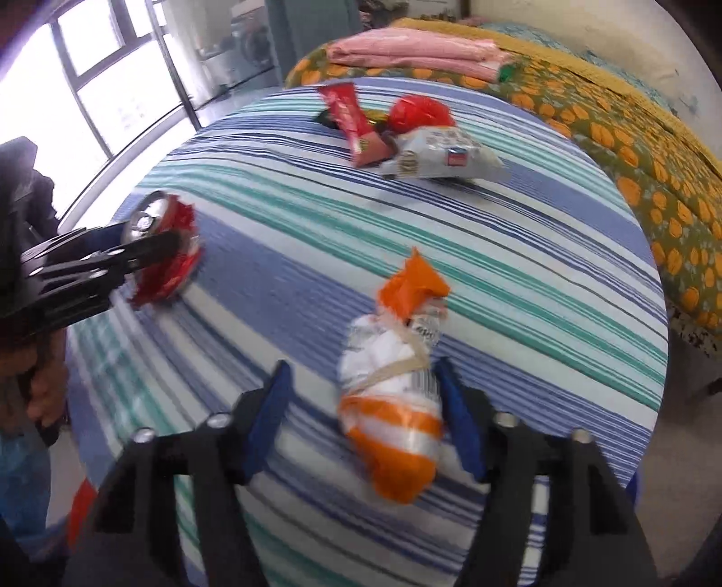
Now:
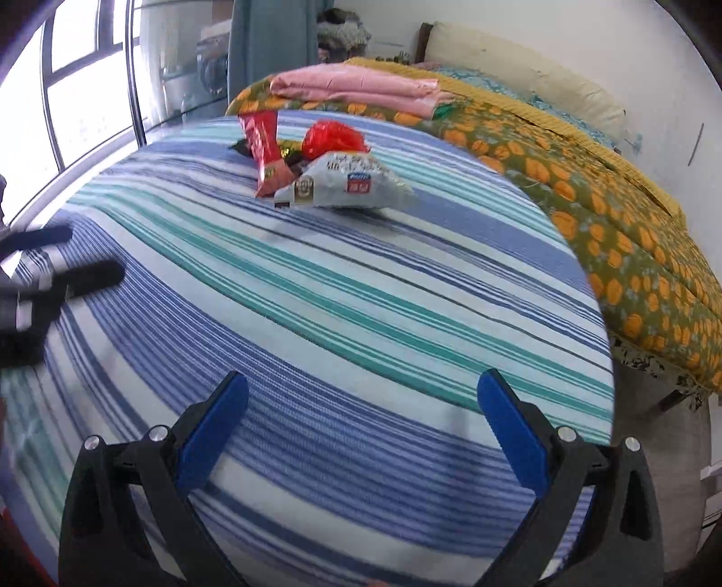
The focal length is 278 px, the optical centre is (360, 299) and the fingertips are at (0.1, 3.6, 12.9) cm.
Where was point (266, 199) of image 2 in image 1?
[363, 169]
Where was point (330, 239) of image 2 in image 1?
[432, 207]
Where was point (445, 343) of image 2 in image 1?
[539, 303]
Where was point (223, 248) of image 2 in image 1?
[329, 216]
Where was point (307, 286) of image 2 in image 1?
[419, 250]
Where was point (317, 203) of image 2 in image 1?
[420, 175]
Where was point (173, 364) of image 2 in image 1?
[301, 325]
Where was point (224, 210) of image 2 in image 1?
[322, 181]
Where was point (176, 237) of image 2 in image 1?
[277, 208]
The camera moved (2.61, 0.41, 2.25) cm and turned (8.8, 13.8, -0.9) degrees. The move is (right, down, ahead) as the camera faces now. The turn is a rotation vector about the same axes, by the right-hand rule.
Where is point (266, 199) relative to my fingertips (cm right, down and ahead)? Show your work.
In image 1: (363, 169)
Lens distortion: too large to triangulate
Depth by eye ≈ 21.1 cm
Right of the camera ≈ -7.8 cm
Down from the camera ≈ -8.3 cm
From the fingertips = (right, down, depth) − fingertips = (-7.8, -8.3, 21.1) − (0.1, 3.6, 12.9) = (-7.9, -11.9, 8.2) cm
Between the fingers? no
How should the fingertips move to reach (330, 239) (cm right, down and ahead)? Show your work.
In image 1: (432, 207)
Lens distortion: too large to triangulate
Depth by eye ≈ 18.4 cm
Right of the camera = (x − centre x) × depth ÷ focal length = (330 − 360) × 18.4 ÷ 278 = -2.0 cm
Down from the camera = (y − centre y) × depth ÷ focal length = (239 − 299) × 18.4 ÷ 278 = -4.0 cm
From the fingertips = (right, down, depth) − fingertips = (-2.0, -4.0, 18.4) − (0.1, 3.6, 12.9) = (-2.1, -7.6, 5.5) cm
Between the fingers? no
